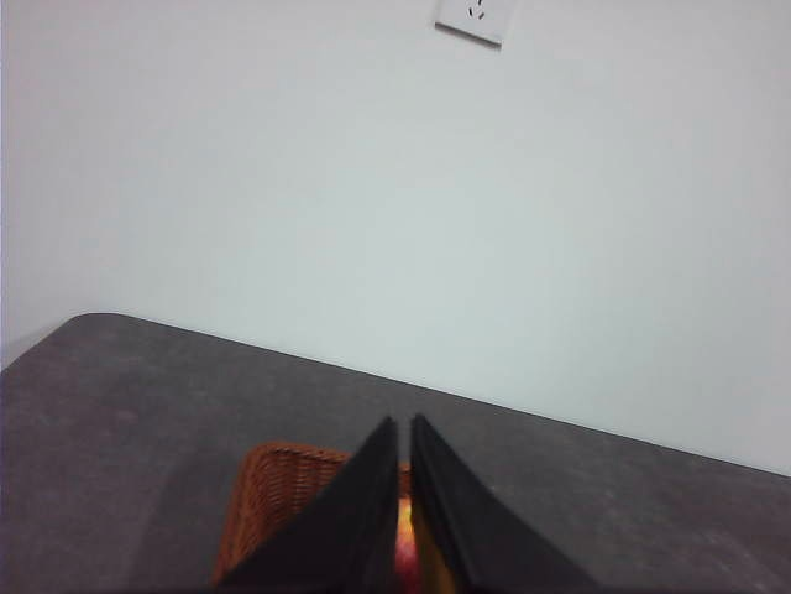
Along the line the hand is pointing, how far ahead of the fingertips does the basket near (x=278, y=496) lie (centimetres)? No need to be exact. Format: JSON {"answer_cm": 29}
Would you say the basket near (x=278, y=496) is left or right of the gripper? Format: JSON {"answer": "left"}
